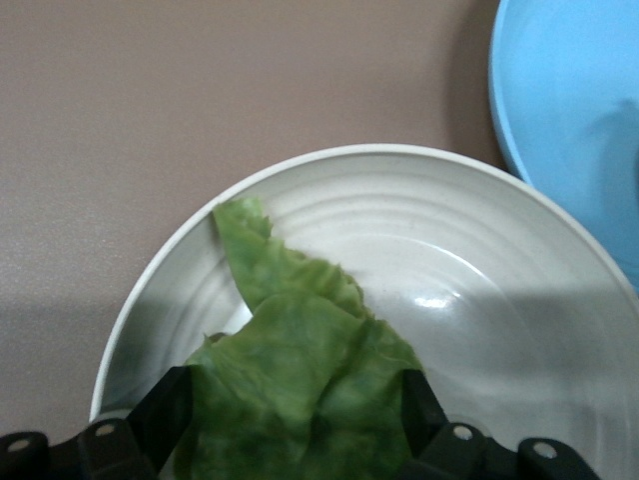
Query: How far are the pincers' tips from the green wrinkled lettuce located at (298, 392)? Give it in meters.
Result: 0.041
